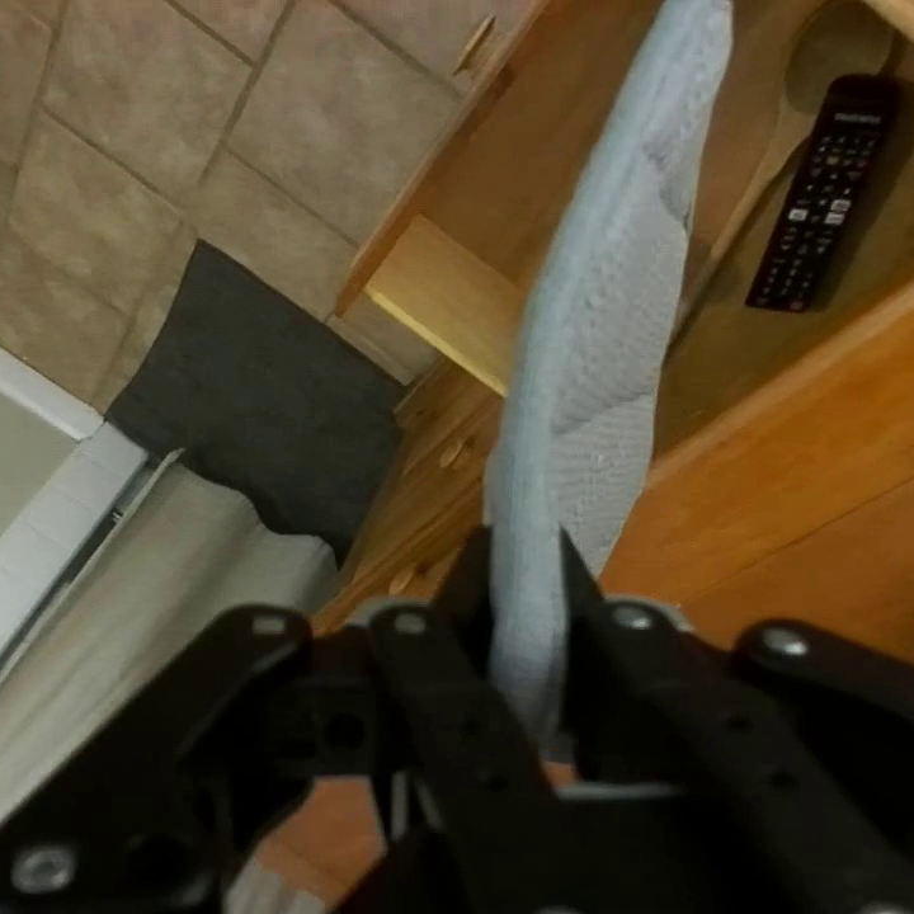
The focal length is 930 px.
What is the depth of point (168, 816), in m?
0.091
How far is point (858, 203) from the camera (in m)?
0.620
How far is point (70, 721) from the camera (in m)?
1.595
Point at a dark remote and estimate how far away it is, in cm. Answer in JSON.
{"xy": [862, 97], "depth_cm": 57.6}
